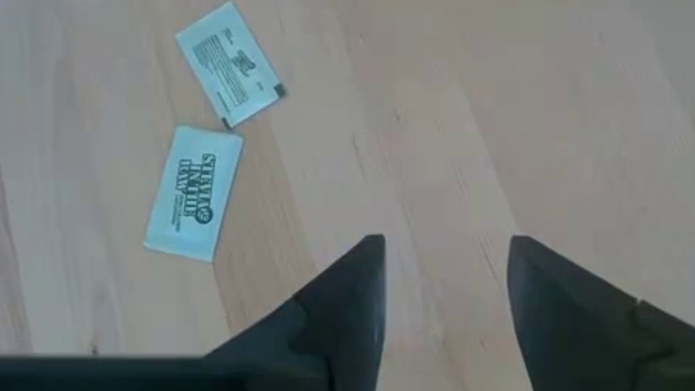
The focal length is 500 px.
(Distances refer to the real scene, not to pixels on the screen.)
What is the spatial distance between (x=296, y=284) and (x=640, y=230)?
0.518 feet

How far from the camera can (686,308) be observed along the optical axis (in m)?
0.20

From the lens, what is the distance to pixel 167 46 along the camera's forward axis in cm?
26.8

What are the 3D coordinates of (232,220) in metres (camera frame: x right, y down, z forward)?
(-0.054, 0.012, 0.246)

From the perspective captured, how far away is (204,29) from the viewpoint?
266 millimetres

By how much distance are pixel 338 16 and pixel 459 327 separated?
16.4 centimetres

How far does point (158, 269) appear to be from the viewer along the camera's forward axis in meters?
0.25

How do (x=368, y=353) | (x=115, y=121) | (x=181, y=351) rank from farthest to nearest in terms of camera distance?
(x=115, y=121) → (x=181, y=351) → (x=368, y=353)

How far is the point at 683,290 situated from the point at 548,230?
0.06 meters

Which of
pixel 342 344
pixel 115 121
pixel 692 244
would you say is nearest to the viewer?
pixel 342 344

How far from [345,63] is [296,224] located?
0.274ft

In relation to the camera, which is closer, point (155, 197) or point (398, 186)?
point (398, 186)

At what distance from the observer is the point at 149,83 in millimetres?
266

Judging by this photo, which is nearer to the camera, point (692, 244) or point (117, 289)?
point (692, 244)

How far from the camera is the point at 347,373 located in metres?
0.07

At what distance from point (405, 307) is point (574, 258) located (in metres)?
0.08

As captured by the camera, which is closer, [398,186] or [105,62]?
[398,186]

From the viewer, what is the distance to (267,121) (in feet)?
0.82

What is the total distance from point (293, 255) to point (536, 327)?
162 mm

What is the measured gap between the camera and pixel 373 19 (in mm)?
251

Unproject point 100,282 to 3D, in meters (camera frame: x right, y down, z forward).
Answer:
(-0.118, 0.042, 0.252)

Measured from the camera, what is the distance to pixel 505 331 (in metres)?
0.21

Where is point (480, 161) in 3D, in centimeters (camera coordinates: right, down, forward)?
(6.3, -1.6, 22.9)
